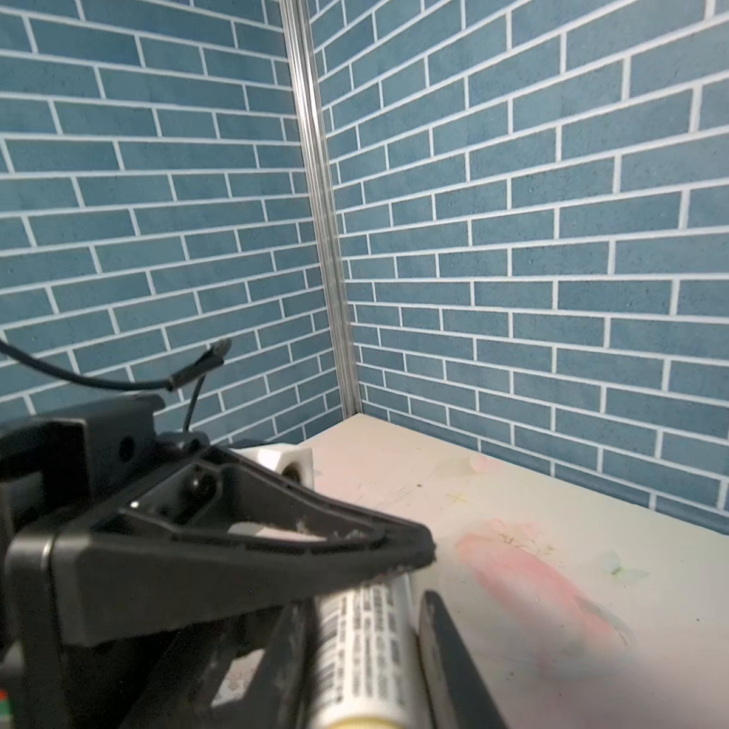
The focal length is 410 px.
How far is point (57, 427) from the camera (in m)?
0.103
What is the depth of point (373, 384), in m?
0.862
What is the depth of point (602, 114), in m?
0.434
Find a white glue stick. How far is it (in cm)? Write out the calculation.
Position in the image: (366, 681)
Edge pixels: (316, 652), (415, 652)
Span in pixels = 415 - 316 = 99 px
Actual span ≈ 1.8 cm
Depth = focal length * actual span / span in pixels = 410 * 1.8 / 99 = 7.5 cm
